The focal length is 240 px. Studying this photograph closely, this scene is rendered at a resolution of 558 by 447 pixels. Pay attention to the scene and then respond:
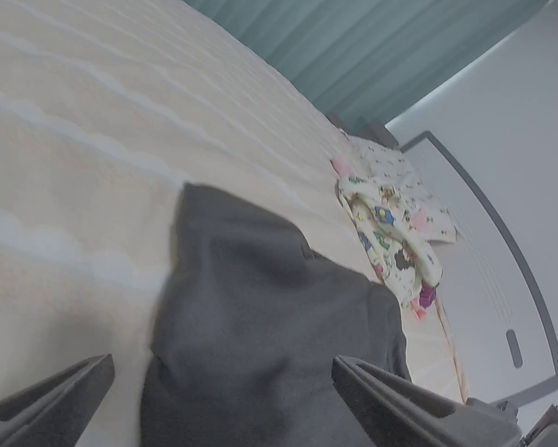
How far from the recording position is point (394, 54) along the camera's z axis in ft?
4.414

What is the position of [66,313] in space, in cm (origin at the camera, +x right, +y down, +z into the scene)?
(-7.9, 3.4, 6.3)

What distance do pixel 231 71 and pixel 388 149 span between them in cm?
121.5

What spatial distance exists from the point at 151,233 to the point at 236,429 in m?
0.105

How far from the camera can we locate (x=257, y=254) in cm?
12.5

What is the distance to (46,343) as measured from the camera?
52 millimetres

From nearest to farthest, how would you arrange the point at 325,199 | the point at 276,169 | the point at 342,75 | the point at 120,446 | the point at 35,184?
the point at 120,446
the point at 35,184
the point at 276,169
the point at 325,199
the point at 342,75

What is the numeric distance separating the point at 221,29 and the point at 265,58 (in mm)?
567

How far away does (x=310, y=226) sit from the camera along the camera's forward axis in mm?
284

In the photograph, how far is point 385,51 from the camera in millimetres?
1331

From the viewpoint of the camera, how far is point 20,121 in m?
0.077

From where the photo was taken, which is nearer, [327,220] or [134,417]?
[134,417]

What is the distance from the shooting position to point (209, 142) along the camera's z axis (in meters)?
0.210

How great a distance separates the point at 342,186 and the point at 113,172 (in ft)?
1.396

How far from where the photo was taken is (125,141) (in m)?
0.131

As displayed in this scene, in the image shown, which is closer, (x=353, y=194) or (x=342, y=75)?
(x=353, y=194)

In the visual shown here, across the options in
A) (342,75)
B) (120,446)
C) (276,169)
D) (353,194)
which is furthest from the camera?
(342,75)

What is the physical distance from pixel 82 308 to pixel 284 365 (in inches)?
4.26

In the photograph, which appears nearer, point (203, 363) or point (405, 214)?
point (203, 363)

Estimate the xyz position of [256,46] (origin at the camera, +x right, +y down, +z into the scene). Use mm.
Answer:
(-82, -1025, 1231)

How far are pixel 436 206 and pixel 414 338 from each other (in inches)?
34.12

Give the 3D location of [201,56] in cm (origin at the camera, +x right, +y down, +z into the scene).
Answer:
(-12.2, -30.2, 36.5)

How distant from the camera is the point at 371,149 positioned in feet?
4.165
